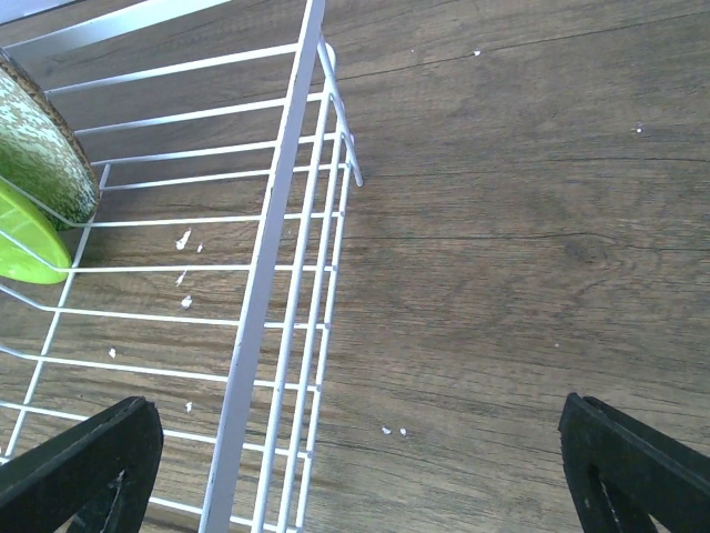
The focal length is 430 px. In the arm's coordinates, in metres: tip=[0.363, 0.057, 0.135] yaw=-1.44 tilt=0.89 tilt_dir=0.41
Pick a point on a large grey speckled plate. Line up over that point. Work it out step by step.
Large grey speckled plate: at (42, 160)
Going straight down, the gripper lands at: (442, 437)
Error right in the picture ≈ -0.212 m
Error up in the picture ≈ 0.150 m
Picture right, in the arm's axes = (cos(yaw), sin(yaw)) = (cos(-1.44), sin(-1.44)) = (0.130, -0.991)
Picture up, in the arm's axes = (-sin(yaw), cos(yaw)) = (0.991, 0.130)
Move = error right × picture right + error up × picture up = -0.212 × (0.130, -0.991) + 0.150 × (0.991, 0.130) = (0.121, 0.230) m
Target = tip + move = (0.363, 0.057) + (0.121, 0.230) = (0.484, 0.287) m
Length of the move = √(0.121² + 0.230²) = 0.260 m
Lined up before the move (within 0.02 m)? 0.260 ≥ 0.02, so no
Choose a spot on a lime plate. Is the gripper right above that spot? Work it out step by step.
Lime plate: at (23, 222)
Going straight down, the gripper lands at: (442, 437)
Error right in the picture ≈ -0.221 m
Error up in the picture ≈ 0.114 m
Picture right, in the arm's axes = (cos(yaw), sin(yaw)) = (cos(-1.44), sin(-1.44)) = (0.130, -0.991)
Picture up, in the arm's axes = (-sin(yaw), cos(yaw)) = (0.991, 0.130)
Move = error right × picture right + error up × picture up = -0.221 × (0.130, -0.991) + 0.114 × (0.991, 0.130) = (0.084, 0.234) m
Target = tip + move = (0.363, 0.057) + (0.084, 0.234) = (0.447, 0.291) m
Length of the move = √(0.084² + 0.234²) = 0.249 m
Lined up (within 0.02 m)? 0.249 ≥ 0.02, so no
